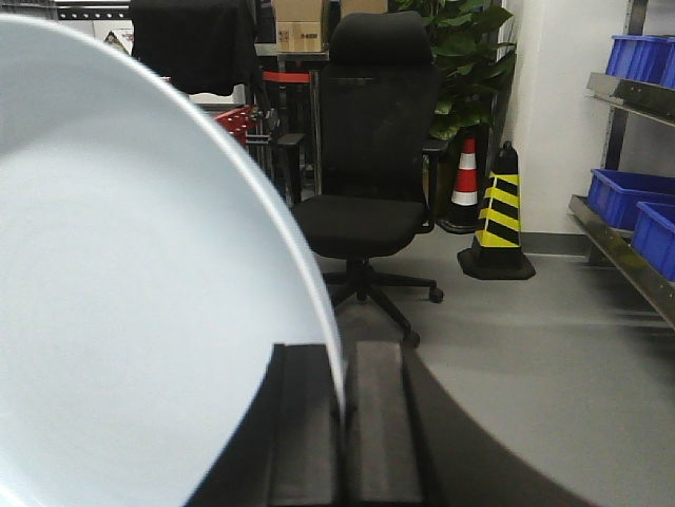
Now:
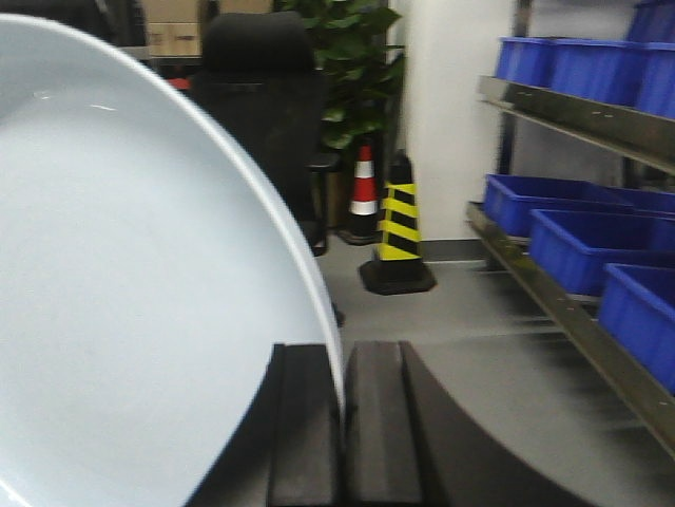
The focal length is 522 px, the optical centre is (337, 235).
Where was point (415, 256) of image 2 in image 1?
[515, 245]
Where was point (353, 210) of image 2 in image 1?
[455, 200]
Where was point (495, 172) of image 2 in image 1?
[601, 167]
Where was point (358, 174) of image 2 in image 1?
[461, 166]
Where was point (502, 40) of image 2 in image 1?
[614, 38]
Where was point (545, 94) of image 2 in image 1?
[656, 90]
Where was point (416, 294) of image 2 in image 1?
[514, 281]
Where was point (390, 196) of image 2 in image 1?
[494, 186]
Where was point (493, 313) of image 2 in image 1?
[592, 304]
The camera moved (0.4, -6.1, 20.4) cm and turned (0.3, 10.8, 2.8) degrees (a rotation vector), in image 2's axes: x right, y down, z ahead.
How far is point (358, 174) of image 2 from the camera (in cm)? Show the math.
Match in image 1: (461, 166)
Lens distortion: small
With the camera's turn undone = (461, 166) rotated by (-0.3, -10.8, -2.8) degrees = (357, 167)
Parallax in y = 167 - 174 = -7 px, too small to triangulate
Depth by eye: about 279.1 cm
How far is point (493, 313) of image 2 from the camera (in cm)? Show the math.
Match in image 1: (592, 304)
Lens distortion: small
With the camera's turn undone = (592, 304) rotated by (-0.3, -10.8, -2.8) degrees = (482, 293)
Parallax in y = 293 - 313 = -20 px
Pixels from centre = 293 - 235 = 58 px
Depth = (focal length * move down - pixels from centre * move ahead) / parallax = (522 * (-6.1) - 58 * 20.4) / (-20) = (-3184.2 - 1183.2) / (-20) = -4367.4 / (-20) = 218.4 cm
